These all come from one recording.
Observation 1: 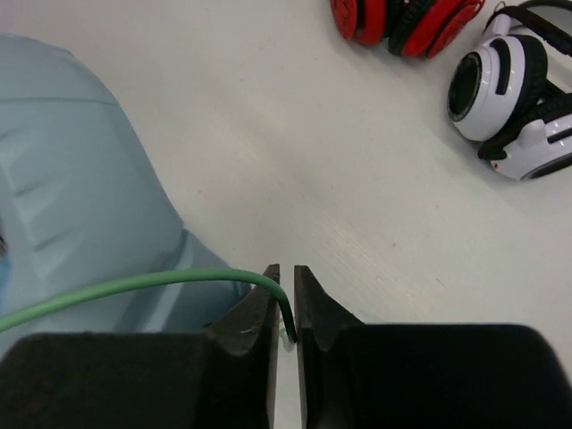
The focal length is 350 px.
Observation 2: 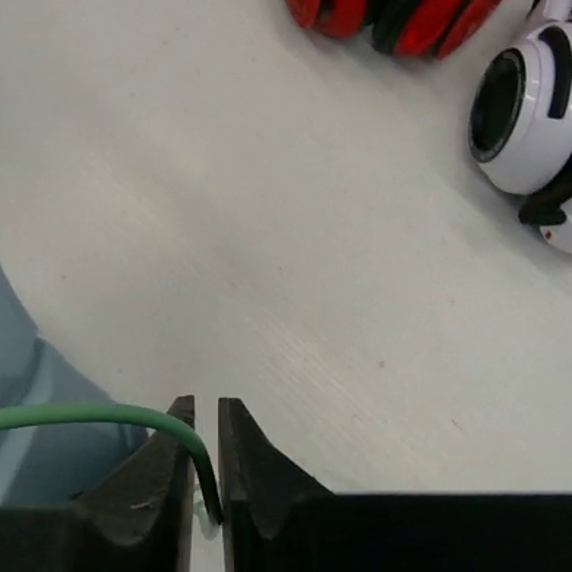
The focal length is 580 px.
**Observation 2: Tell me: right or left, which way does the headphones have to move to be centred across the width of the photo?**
left

